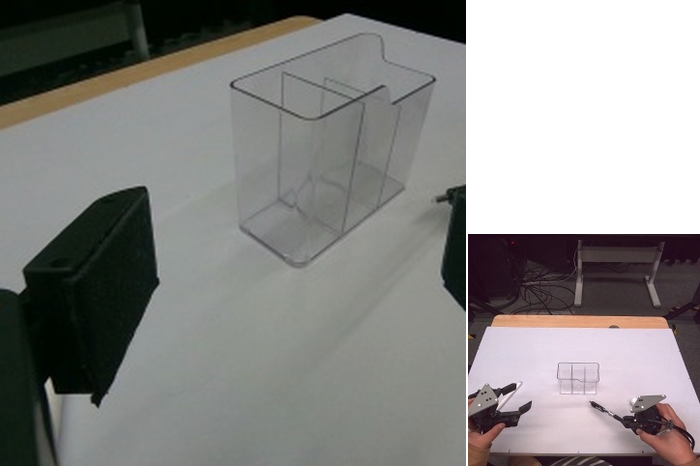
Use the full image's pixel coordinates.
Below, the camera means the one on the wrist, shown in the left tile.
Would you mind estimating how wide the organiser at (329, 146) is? around 134 mm
